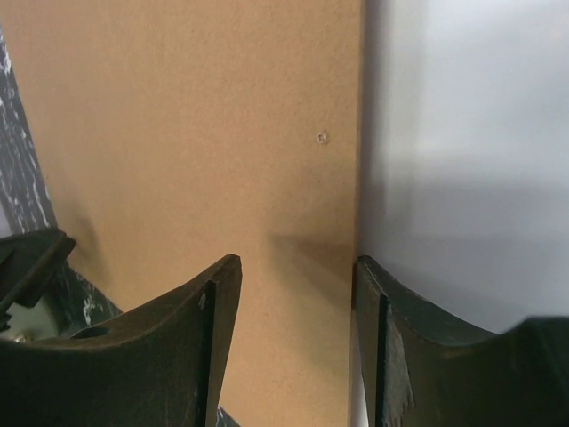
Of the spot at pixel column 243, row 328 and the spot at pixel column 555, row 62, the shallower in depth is the spot at pixel column 555, row 62.
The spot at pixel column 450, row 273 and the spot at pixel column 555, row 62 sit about 74 mm from each other.
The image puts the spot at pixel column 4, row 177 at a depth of 559 mm.
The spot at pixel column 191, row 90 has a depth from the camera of 192 mm.
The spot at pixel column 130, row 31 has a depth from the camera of 218 mm.
